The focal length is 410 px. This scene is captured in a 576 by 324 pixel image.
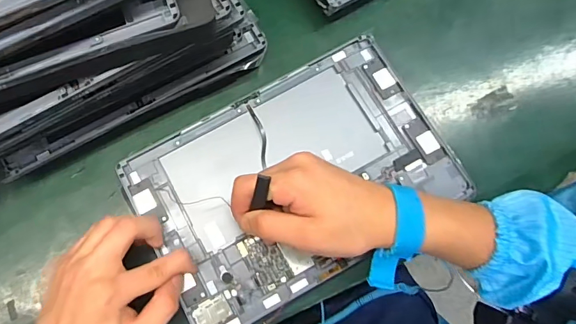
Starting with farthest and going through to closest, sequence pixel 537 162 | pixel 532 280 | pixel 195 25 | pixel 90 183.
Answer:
pixel 537 162 → pixel 90 183 → pixel 532 280 → pixel 195 25

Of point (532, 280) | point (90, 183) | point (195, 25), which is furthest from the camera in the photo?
point (90, 183)

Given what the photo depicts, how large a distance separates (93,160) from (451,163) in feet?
1.034

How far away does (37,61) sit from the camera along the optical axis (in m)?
0.248

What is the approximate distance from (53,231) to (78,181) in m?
0.050

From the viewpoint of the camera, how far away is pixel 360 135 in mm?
374

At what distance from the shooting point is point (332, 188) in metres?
0.293

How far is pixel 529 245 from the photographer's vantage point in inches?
11.99

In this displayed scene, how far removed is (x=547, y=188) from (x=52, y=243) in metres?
0.444

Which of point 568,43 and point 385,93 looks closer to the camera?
point 385,93

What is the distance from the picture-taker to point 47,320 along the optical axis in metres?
0.283

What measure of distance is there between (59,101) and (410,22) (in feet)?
1.095

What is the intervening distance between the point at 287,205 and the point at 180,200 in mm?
105

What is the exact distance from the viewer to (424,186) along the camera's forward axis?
366 millimetres

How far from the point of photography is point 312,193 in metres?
0.285

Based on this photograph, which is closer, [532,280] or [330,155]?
[532,280]

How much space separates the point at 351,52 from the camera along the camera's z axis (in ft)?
1.265

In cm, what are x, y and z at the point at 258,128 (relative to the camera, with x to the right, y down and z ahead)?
(-2.7, -3.0, 36.3)

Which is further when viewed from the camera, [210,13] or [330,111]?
[330,111]

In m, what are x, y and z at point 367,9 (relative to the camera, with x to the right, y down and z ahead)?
(0.079, -0.154, 0.428)

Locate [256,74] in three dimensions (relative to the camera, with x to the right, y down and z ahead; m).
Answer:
(-0.031, -0.086, 0.402)

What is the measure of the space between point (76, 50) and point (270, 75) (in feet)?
0.628

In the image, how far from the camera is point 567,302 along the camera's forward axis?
1.028 ft
